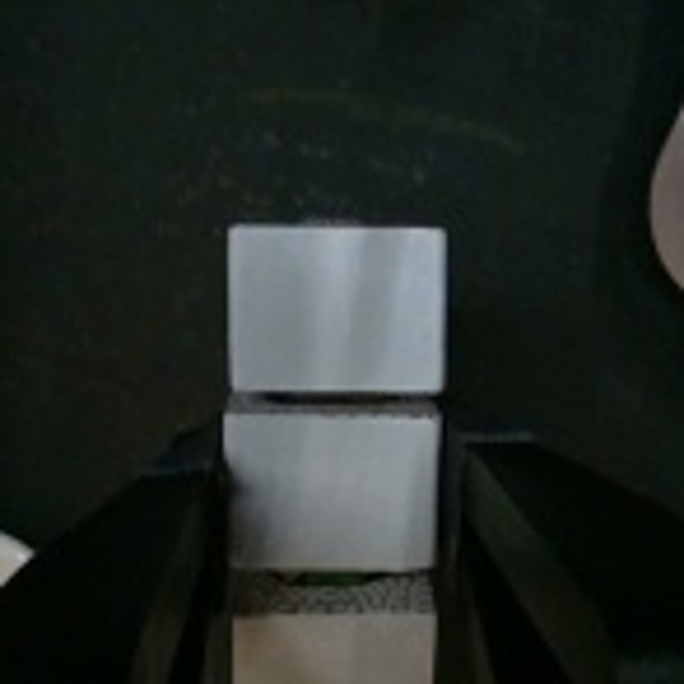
i need the depth for the spot at pixel (360, 444)
Use cm.
roughly 12.0 centimetres
distance from camera to the spot at pixel (258, 453)? Use cm.
roughly 12.0 centimetres
Depth estimate for the spot at pixel (286, 202), please. Use cm.
roughly 20.9 centimetres
Depth to the spot at pixel (579, 514), please. Use cm.
roughly 9.5 centimetres
